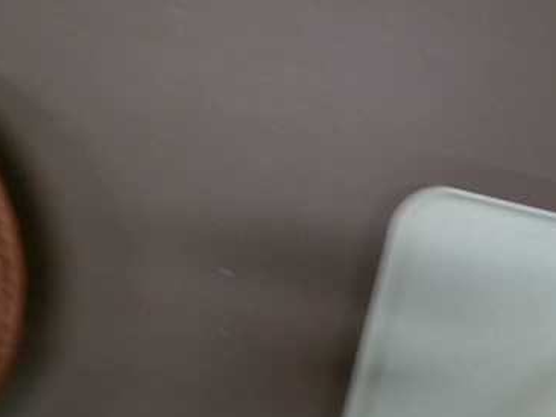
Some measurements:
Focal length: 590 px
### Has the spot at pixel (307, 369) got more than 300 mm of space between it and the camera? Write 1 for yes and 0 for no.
1

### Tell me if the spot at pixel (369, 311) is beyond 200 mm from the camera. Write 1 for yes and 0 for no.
1

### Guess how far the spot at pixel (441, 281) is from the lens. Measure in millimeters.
388 mm

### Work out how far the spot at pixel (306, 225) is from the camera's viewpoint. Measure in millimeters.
397 mm

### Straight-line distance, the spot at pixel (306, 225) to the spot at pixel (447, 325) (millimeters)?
119 mm

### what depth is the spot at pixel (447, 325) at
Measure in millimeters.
390 mm

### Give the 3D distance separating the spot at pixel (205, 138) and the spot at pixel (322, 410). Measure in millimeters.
205 mm

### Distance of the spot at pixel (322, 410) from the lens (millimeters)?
408 mm

